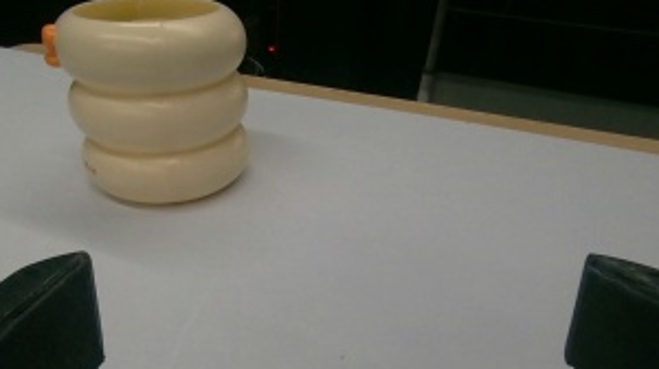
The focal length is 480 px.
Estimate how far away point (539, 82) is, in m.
1.50
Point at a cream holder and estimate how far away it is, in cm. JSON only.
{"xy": [150, 49], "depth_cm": 22.6}
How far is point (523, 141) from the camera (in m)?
0.37
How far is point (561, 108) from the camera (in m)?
1.51
